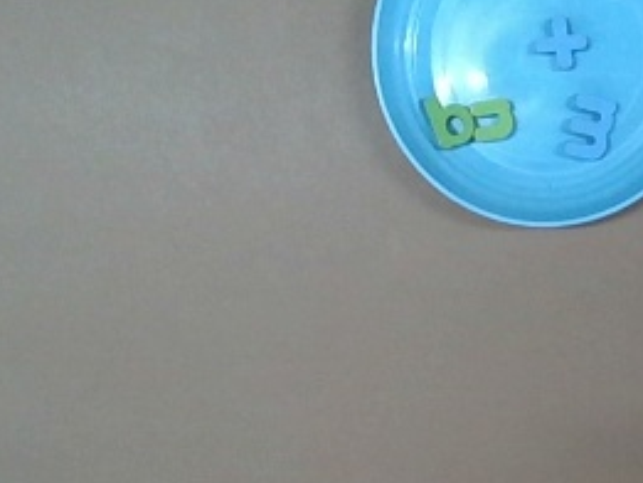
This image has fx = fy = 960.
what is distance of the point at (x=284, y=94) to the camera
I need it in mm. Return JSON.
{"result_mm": 604}
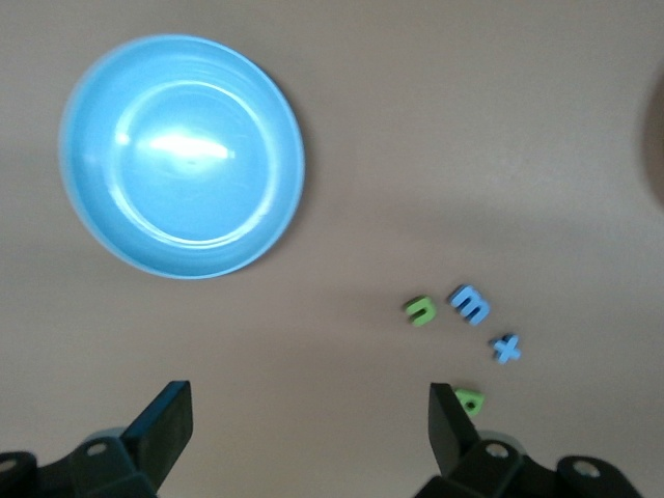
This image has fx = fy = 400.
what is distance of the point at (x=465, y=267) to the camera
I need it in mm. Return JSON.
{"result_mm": 385}
